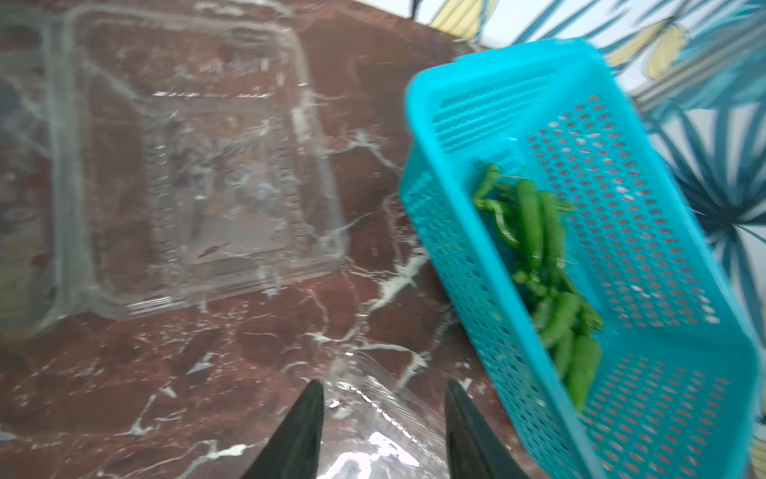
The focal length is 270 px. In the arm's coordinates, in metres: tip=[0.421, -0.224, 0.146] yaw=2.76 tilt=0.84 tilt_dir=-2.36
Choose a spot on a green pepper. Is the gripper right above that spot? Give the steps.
Green pepper: at (525, 187)
Going straight down, the gripper lands at: (315, 353)
Gap right in the image ≈ 0.196 m
Gap up in the image ≈ 0.149 m
Image right, in the arm's axes = (cos(yaw), sin(yaw)) = (cos(2.76), sin(2.76)) = (-0.928, 0.372)
Image up, in the arm's axes = (-sin(yaw), cos(yaw)) = (-0.372, -0.928)
Move = gap right × image right + gap up × image up = 0.196 × (-0.928, 0.372) + 0.149 × (-0.372, -0.928) = (-0.237, -0.065) m
Target = tip + move = (0.421, -0.224) + (-0.237, -0.065) = (0.184, -0.289) m
Length of the move = √((-0.237)² + (-0.065)²) = 0.246 m
Lined up (within 0.02 m)? 0.246 ≥ 0.02, so no
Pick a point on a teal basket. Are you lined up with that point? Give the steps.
Teal basket: at (528, 108)
Going straight down, the gripper lands at: (315, 353)
Gap right in the image ≈ 0.219 m
Gap up in the image ≈ 0.246 m
Image right, in the arm's axes = (cos(yaw), sin(yaw)) = (cos(2.76), sin(2.76)) = (-0.928, 0.372)
Image up, in the arm's axes = (-sin(yaw), cos(yaw)) = (-0.372, -0.928)
Move = gap right × image right + gap up × image up = 0.219 × (-0.928, 0.372) + 0.246 × (-0.372, -0.928) = (-0.295, -0.147) m
Target = tip + move = (0.421, -0.224) + (-0.295, -0.147) = (0.126, -0.371) m
Length of the move = √((-0.295)² + (-0.147)²) = 0.330 m
Lined up (within 0.02 m)? 0.330 ≥ 0.02, so no
